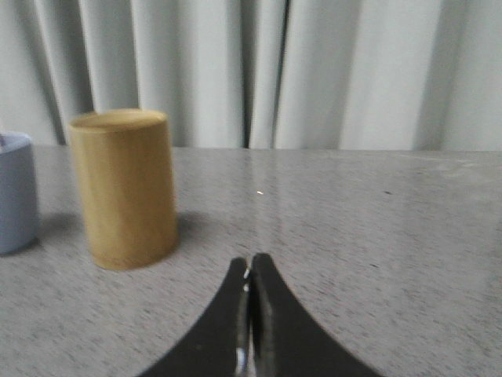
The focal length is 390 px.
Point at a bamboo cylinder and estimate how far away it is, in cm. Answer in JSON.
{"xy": [121, 151], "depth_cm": 29.8}
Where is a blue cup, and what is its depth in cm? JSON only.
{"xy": [18, 184], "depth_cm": 35.0}
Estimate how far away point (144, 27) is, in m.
0.641
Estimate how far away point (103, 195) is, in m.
0.309
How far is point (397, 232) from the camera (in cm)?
39.6
